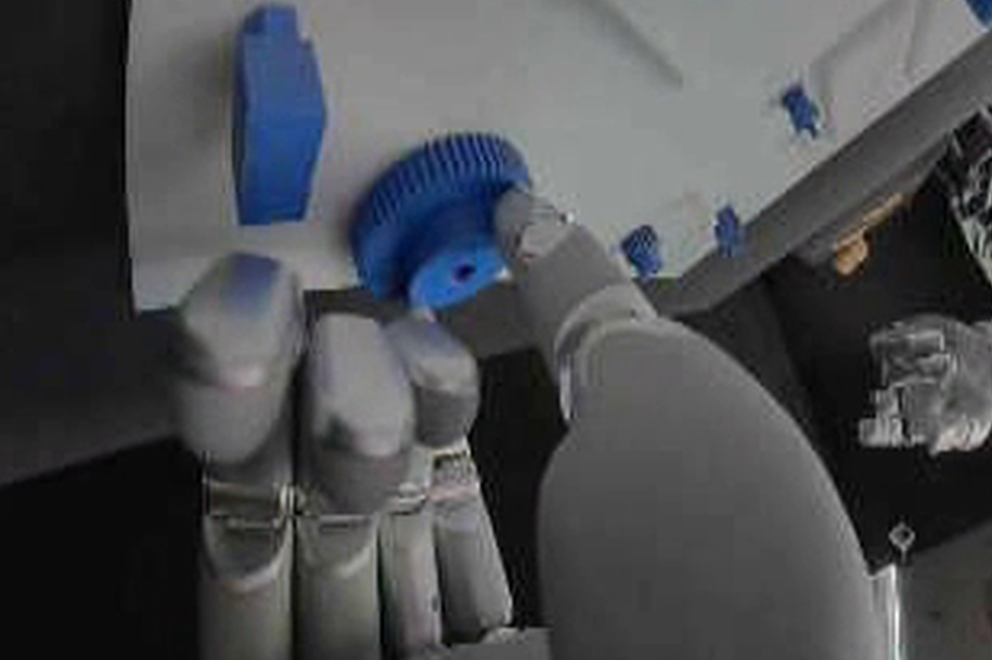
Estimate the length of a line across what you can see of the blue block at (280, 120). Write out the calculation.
Real size ≈ 3.2 cm
Edges: (280, 4), (280, 223)
Size in the image = 223 - 4 = 219 px
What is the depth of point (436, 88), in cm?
9.4
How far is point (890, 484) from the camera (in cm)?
210.8
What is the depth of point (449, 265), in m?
0.124
